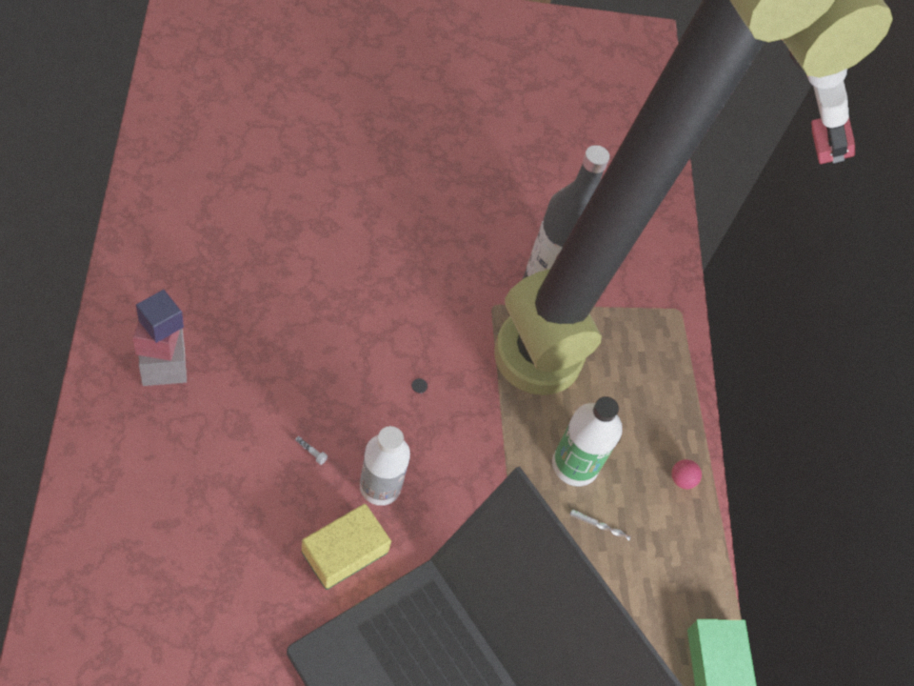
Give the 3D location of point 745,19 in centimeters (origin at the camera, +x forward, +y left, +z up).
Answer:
(105.1, -26.4, 29.6)

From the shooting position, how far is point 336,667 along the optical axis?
135.4cm

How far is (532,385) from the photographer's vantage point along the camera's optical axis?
1573 mm

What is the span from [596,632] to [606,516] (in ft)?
0.822

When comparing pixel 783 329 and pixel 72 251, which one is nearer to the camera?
pixel 783 329

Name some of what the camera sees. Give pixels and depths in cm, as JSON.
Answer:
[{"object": "bolt", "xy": [312, 451], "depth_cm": 149.2}]

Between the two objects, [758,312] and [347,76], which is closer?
[347,76]

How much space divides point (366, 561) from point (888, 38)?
1.215 meters

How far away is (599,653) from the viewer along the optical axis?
1.290m

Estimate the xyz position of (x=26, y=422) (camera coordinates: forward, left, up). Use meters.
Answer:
(2.474, 0.928, -0.171)

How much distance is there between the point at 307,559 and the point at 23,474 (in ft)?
4.051

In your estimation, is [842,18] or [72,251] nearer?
[842,18]

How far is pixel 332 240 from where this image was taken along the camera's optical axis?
1.680 meters

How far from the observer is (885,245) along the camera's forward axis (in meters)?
1.825

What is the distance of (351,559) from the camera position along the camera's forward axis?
139.4 centimetres

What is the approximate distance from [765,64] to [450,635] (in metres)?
2.486

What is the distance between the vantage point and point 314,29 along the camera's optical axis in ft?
6.201

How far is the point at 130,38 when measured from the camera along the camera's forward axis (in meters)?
3.073
